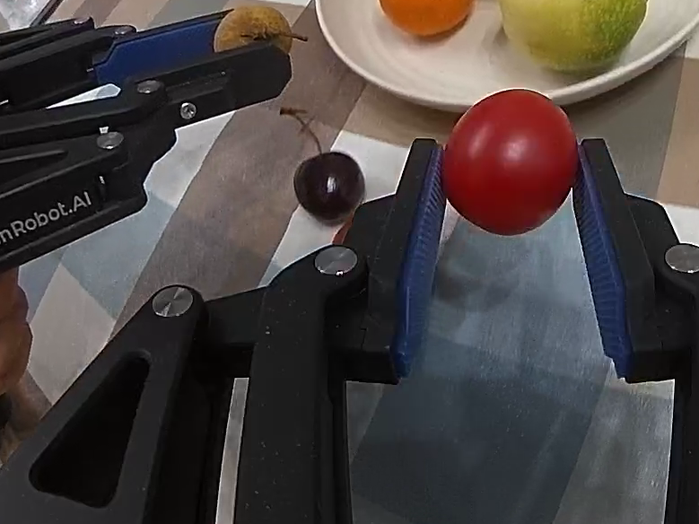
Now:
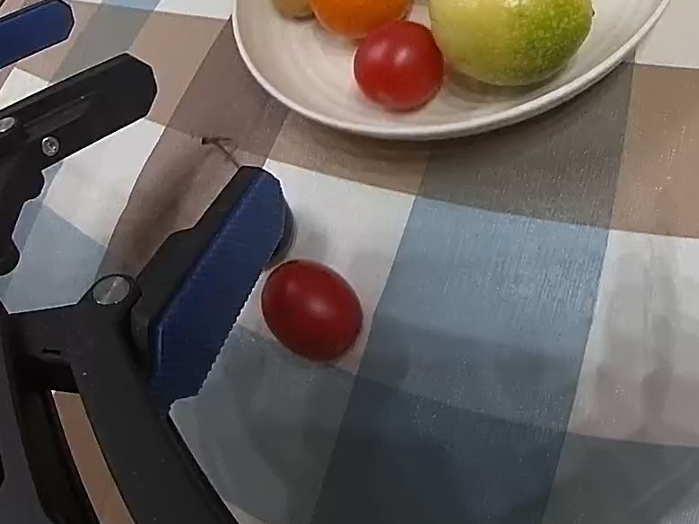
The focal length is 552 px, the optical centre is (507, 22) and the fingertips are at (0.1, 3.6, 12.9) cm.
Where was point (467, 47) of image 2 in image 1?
[539, 31]
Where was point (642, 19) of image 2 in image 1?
[690, 15]
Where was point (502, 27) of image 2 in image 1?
[572, 12]
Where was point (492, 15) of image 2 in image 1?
[562, 2]
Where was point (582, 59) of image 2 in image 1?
[637, 48]
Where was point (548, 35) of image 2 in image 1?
[613, 18]
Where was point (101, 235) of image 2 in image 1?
[176, 200]
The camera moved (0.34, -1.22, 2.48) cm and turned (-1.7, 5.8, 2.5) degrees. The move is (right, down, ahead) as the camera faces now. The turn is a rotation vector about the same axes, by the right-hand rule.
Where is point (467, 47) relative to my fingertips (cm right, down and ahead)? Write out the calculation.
Match in image 1: (539, 31)
Lens distortion: small
Corrected for the turn = (539, 31) rotated by (1.7, -5.8, -2.5) degrees = (483, 14)
Disparity in y = 14 - 47 = -33 px
Pixels from centre = 14 - 22 = -8 px
Depth = (focal length * move down - pixels from centre * move ahead) / disparity = (552 * (-1.22) - (-8) * 2.48) / (-33) = (-673.44 - (-19.84)) / (-33) = -653.6 / (-33) = 19.8 cm
Right of the camera = (x - centre x) * depth / focal length = (467 - 507) * 19.8 / 552 = -1.4 cm
Down from the camera = (y - centre y) * depth / focal length = (47 - 22) * 19.8 / 552 = 0.9 cm
From the fingertips = (right, down, depth) - fingertips = (-1.4, 0.9, 19.8) - (0.1, 3.6, 12.9) = (-1.5, -2.7, 6.9) cm
Would the fingertips close on that exact spot? no
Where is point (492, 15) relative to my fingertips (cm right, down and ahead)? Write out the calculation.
Match in image 1: (562, 2)
Lens distortion: small
Corrected for the turn = (562, 2) rotated by (1.7, -5.8, -2.5) degrees = (505, -15)
Disparity in y = -15 - 15 = -30 px
Pixels from centre = -15 - 22 = -37 px
Depth = (focal length * move down - pixels from centre * move ahead) / disparity = (552 * (-1.22) - (-37) * 2.48) / (-30) = (-673.44 - (-91.76)) / (-30) = -581.68 / (-30) = 19.4 cm
Right of the camera = (x - centre x) * depth / focal length = (492 - 507) * 19.4 / 552 = -0.5 cm
Down from the camera = (y - centre y) * depth / focal length = (15 - 22) * 19.4 / 552 = -0.2 cm
From the fingertips = (right, down, depth) - fingertips = (-0.5, -0.2, 19.4) - (0.1, 3.6, 12.9) = (-0.6, -3.8, 6.5) cm
Would the fingertips close on that exact spot? no
